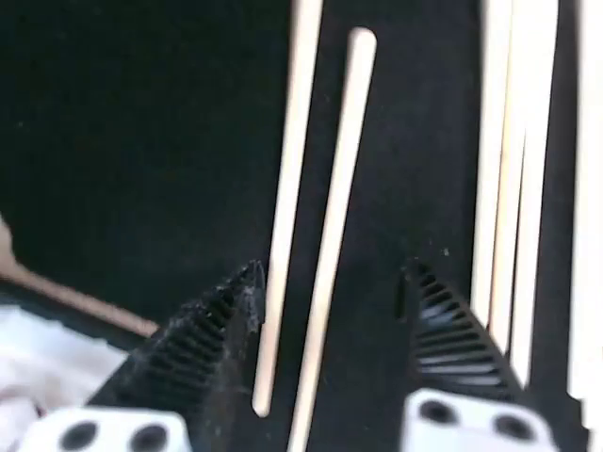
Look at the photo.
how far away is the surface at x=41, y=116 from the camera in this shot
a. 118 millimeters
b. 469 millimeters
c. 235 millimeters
a

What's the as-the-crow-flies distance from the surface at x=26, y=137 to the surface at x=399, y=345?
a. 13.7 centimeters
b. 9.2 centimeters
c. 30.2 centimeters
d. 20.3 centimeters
a

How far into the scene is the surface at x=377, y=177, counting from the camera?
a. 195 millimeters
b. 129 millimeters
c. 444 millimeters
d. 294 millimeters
b

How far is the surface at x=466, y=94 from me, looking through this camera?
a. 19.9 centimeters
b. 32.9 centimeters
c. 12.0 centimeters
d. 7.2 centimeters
c

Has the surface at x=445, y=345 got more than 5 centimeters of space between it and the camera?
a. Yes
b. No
a

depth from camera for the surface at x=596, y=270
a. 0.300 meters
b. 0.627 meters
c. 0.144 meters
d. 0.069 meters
c

